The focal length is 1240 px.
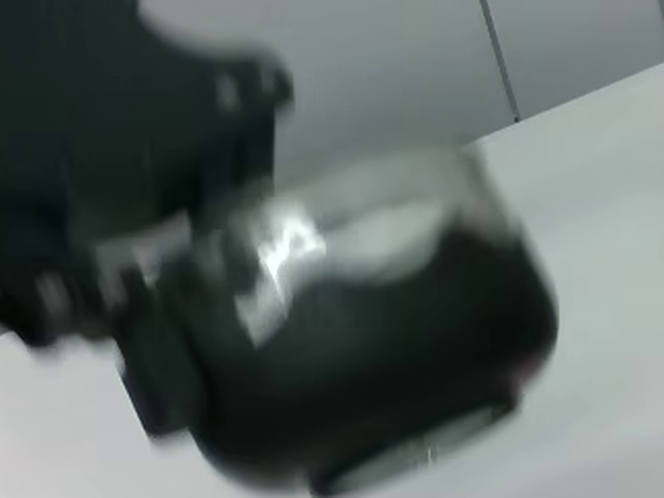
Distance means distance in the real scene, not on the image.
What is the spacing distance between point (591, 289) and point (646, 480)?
0.13 metres

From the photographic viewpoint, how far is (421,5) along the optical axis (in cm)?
77.4

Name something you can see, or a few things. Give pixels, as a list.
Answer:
- teacup (380, 304)

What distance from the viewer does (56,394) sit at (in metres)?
0.62

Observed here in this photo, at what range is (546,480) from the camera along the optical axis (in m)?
0.44

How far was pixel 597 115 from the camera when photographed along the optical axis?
68.9cm

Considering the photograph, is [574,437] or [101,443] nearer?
[574,437]

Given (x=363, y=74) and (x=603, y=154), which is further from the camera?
(x=363, y=74)

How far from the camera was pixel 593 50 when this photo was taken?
2.613ft

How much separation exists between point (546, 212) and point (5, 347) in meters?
0.30

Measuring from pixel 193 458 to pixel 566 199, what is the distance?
226mm

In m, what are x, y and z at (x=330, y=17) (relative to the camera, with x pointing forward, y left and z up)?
(0.773, 0.001, 0.145)

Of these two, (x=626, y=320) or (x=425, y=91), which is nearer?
(x=626, y=320)

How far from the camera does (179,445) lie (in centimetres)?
54.3

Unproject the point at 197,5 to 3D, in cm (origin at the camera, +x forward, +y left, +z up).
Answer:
(76.3, 8.2, 15.0)

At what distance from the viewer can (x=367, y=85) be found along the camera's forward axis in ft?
2.61

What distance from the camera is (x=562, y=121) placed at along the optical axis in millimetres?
697

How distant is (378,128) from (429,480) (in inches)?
15.06
